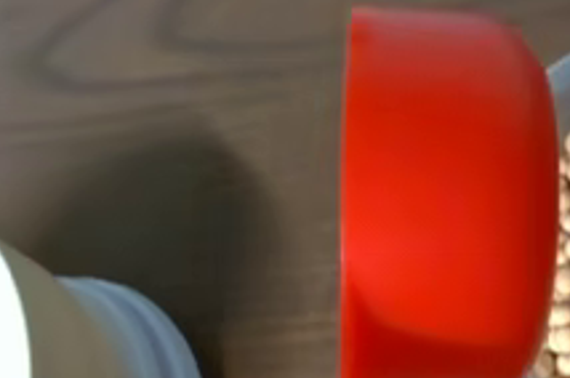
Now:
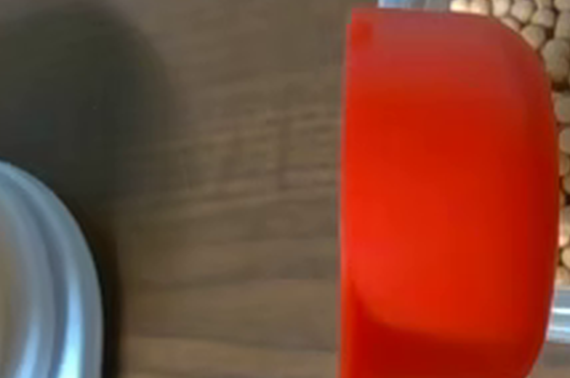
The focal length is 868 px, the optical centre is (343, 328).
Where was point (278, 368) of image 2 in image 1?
out of view
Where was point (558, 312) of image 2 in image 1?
out of view
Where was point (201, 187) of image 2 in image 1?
[304, 314]
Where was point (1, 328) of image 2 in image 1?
out of view
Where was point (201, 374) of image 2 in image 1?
out of view
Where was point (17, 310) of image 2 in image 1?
out of view
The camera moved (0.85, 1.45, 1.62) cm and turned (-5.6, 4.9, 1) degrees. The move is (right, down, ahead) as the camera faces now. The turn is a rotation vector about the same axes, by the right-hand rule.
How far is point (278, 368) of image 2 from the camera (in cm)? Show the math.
In image 1: out of view, so can't triangulate
Depth ≈ 30.2 cm
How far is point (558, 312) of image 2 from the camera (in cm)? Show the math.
In image 1: out of view, so can't triangulate
Depth ≈ 19.0 cm
